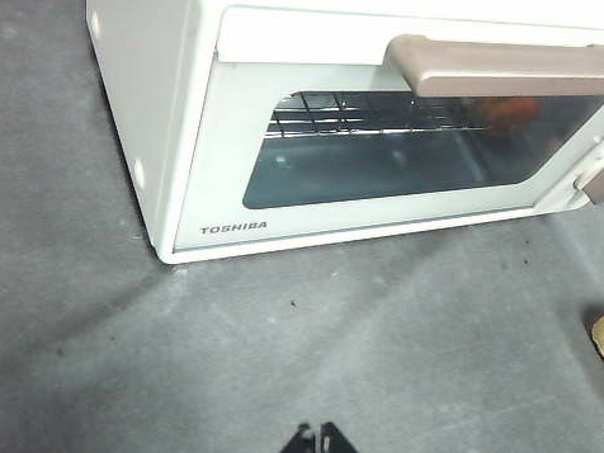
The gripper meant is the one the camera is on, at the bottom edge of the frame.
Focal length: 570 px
How much should the claw move across and up or down to aim at the handle at x=438, y=67?
A) right by 1.9 in, down by 3.1 in
B) left by 1.9 in, down by 3.1 in
C) left by 1.9 in, up by 3.1 in
D) right by 1.9 in, up by 3.1 in
D
Distance the end effector must still advance to come level with the handle at x=438, y=67?
A) 11.6 in
B) 8.2 in
C) 5.8 in
C
